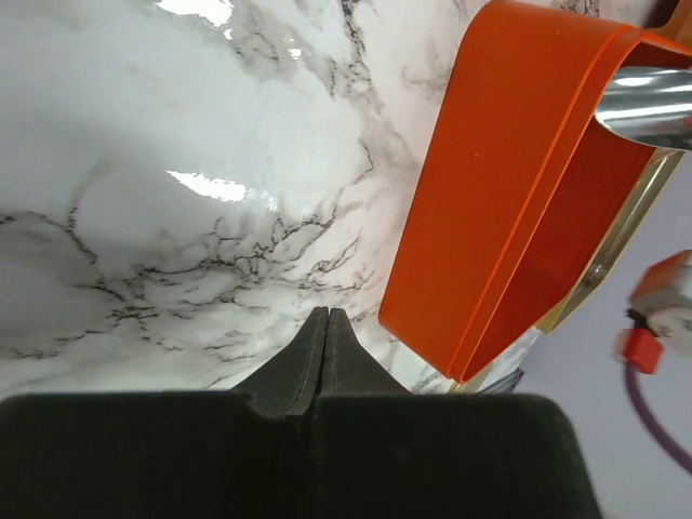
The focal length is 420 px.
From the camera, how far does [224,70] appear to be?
0.11 metres

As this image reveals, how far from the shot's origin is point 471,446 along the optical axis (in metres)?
0.03

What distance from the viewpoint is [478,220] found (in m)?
0.19

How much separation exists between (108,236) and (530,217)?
0.497ft

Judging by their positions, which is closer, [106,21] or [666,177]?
[106,21]

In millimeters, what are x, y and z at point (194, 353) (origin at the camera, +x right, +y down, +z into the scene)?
(-58, 33, 158)

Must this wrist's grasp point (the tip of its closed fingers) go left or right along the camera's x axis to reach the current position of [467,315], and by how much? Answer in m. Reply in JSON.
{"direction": "right", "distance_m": 0.064}

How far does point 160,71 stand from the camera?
99mm

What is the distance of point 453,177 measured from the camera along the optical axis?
7.55 inches

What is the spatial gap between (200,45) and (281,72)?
2.6 centimetres

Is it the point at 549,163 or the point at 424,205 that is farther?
the point at 424,205

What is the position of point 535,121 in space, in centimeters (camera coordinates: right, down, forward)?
(7.1, -5.5, 16.0)

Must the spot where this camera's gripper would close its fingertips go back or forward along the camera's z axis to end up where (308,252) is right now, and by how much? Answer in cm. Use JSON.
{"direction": "forward", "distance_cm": 2.6}

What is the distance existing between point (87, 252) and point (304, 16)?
0.09 meters

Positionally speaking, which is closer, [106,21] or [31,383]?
[106,21]

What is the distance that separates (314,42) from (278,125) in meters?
0.03

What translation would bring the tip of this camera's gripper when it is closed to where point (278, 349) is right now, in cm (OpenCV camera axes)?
(-2.6, 2.1, 4.7)

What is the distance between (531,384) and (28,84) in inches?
36.00

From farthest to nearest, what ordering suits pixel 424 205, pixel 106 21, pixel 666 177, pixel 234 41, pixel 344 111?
pixel 666 177
pixel 424 205
pixel 344 111
pixel 234 41
pixel 106 21

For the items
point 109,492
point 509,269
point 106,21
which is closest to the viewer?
point 109,492

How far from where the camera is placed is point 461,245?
0.20m

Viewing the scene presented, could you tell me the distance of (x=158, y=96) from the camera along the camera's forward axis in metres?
0.10

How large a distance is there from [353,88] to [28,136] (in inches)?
3.75

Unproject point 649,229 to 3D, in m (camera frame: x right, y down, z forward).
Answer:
(0.520, -0.061, 0.725)

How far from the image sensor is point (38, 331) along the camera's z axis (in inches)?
4.39

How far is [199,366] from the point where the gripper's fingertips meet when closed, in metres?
0.06

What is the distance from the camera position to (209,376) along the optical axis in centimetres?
17.2
